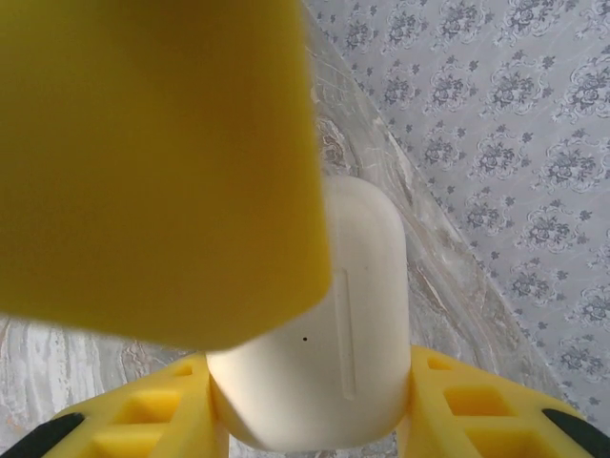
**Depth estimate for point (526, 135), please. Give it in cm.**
46

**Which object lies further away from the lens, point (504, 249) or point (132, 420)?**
point (504, 249)

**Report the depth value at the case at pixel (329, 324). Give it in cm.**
7

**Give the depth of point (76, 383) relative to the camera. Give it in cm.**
27

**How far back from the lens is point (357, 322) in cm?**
7

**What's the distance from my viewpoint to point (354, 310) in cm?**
7

